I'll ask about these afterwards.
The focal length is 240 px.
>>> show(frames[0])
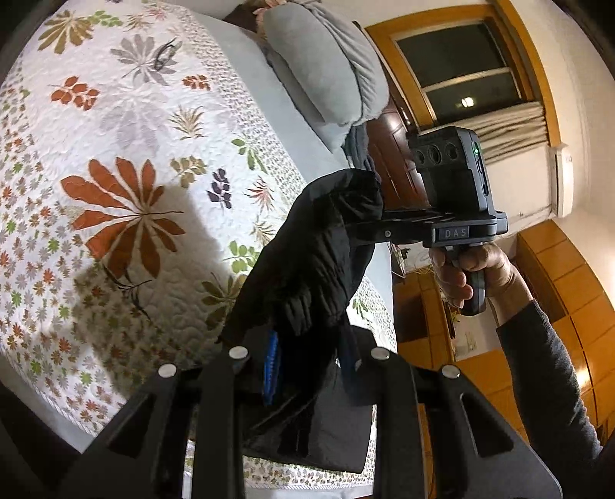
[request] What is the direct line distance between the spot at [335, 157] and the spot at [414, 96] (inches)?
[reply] 44.7 inches
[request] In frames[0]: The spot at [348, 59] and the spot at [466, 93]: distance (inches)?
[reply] 58.6 inches
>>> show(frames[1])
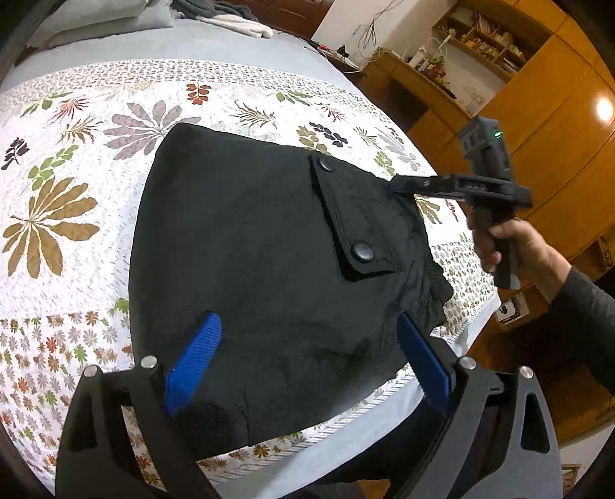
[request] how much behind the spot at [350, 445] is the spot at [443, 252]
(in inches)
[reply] 8.8 inches
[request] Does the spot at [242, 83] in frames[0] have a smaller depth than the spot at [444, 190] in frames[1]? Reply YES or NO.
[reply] NO
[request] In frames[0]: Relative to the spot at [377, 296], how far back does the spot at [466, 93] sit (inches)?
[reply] 14.7 inches
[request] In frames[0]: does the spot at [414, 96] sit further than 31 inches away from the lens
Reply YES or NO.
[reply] YES
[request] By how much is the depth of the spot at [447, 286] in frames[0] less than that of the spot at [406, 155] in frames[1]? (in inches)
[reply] 15.6 inches
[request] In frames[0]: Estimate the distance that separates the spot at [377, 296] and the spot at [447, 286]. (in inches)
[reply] 34.5 inches
